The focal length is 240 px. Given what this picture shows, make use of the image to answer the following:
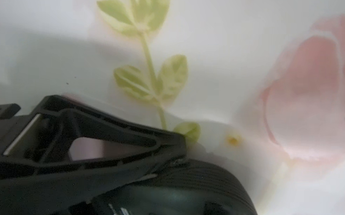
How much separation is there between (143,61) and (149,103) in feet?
0.07

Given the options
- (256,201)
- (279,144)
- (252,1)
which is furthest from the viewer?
(256,201)

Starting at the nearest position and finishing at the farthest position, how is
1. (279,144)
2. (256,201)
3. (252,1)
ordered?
(252,1) < (279,144) < (256,201)

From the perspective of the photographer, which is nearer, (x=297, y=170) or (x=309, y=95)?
(x=309, y=95)

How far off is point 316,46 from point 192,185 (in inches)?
3.03

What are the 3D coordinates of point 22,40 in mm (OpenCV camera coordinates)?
(-77, -34, 140)

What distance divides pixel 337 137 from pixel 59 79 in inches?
5.87

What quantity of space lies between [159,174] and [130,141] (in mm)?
27

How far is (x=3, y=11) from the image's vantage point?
0.14 meters

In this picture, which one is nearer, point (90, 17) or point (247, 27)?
point (247, 27)

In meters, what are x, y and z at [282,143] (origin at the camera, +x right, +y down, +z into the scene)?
(0.057, 0.017, 0.114)

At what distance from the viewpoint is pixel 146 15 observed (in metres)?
0.11

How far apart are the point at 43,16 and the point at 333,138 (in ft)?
0.50

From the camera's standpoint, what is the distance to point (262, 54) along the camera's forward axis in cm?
9.7

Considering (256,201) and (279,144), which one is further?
(256,201)

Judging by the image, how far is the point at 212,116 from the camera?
0.12 metres

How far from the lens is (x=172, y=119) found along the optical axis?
0.13 meters

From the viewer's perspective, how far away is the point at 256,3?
0.09m

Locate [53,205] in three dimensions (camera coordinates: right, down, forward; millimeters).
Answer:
(-45, 36, 106)

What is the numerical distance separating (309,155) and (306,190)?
0.02 meters

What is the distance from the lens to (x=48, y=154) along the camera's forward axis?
0.12 m

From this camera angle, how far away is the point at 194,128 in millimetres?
128

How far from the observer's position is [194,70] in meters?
0.11
